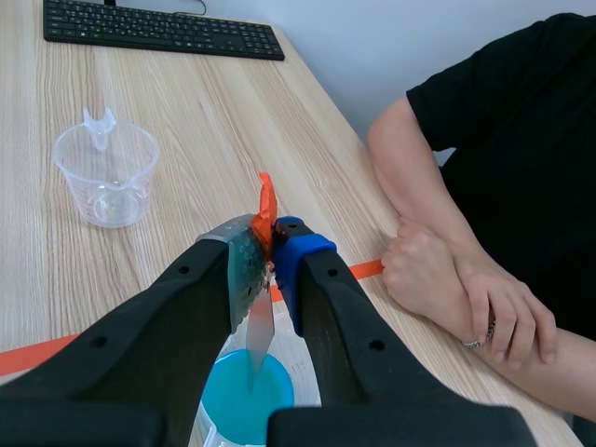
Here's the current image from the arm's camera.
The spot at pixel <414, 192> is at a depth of 50cm.
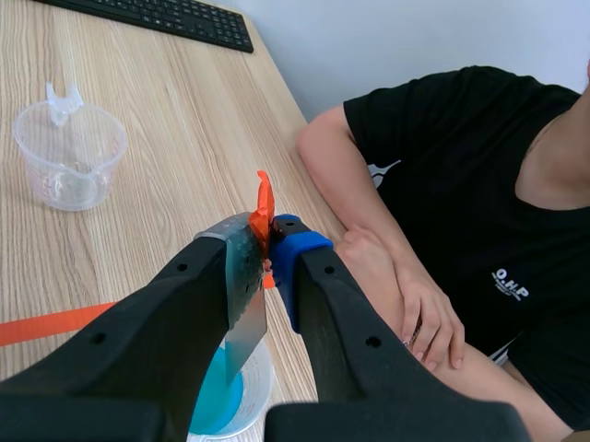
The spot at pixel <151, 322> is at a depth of 7cm.
